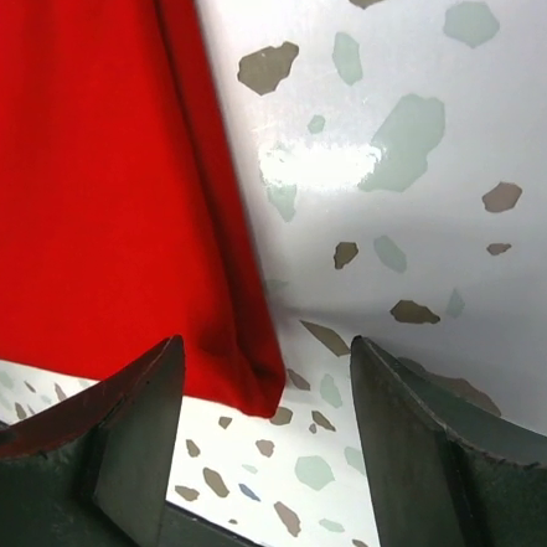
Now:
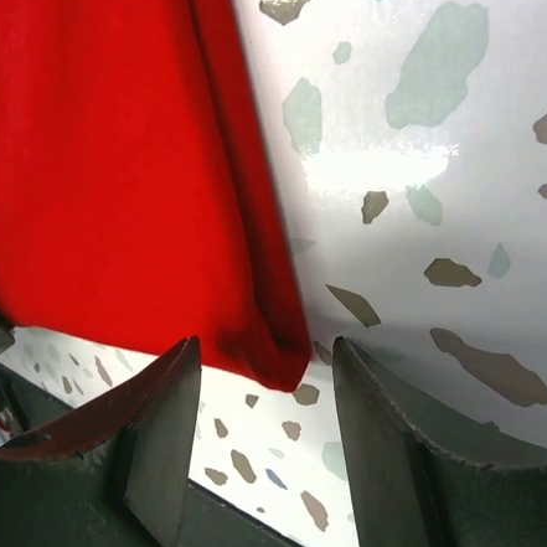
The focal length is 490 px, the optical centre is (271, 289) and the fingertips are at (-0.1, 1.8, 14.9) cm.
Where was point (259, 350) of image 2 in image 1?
[238, 372]
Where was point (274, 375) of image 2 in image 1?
[251, 396]
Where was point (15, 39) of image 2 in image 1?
out of view
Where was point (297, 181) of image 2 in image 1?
[272, 230]
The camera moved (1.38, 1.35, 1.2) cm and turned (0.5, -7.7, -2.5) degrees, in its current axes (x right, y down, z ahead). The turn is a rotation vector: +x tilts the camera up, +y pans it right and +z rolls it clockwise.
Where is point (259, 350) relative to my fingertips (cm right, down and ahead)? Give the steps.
In image 1: (238, 372)
Lens distortion: small
Without the rotation = (238, 372) rotated by (-0.5, 7.7, 2.5) degrees = (300, 376)
Parallax in x = 300 - 259 = 41 px
Pixels from centre = 300 - 271 = 29 px
Depth = (focal length * move right - pixels from centre * move ahead) / parallax = (490 * 1.38 - 29 * 1.2) / 41 = (676.2 - 34.8) / 41 = 641.4 / 41 = 15.6 cm
Right of the camera = (x - centre x) * depth / focal length = (259 - 271) * 15.6 / 490 = -0.4 cm
Down from the camera = (y - centre y) * depth / focal length = (350 - 289) * 15.6 / 490 = 1.9 cm
Offset = (right, down, depth) - fingertips = (-0.4, 1.9, 15.6) - (-0.1, 1.8, 14.9) = (-0.3, 0.1, 0.7) cm
Between the fingers? yes
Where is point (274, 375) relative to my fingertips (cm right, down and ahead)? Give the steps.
In image 1: (251, 396)
Lens distortion: small
Without the rotation = (251, 396) rotated by (-0.5, 7.7, 2.5) degrees = (312, 401)
Parallax in x = 312 - 274 = 38 px
Pixels from centre = 312 - 271 = 41 px
Depth = (focal length * move right - pixels from centre * move ahead) / parallax = (490 * 1.38 - 41 * 1.2) / 38 = (676.2 - 49.2) / 38 = 627 / 38 = 16.5 cm
Right of the camera = (x - centre x) * depth / focal length = (274 - 271) * 16.5 / 490 = 0.1 cm
Down from the camera = (y - centre y) * depth / focal length = (375 - 289) * 16.5 / 490 = 2.9 cm
Offset = (right, down, depth) - fingertips = (0.1, 2.9, 16.5) - (-0.1, 1.8, 14.9) = (0.2, 1.1, 1.6) cm
Between the fingers? no
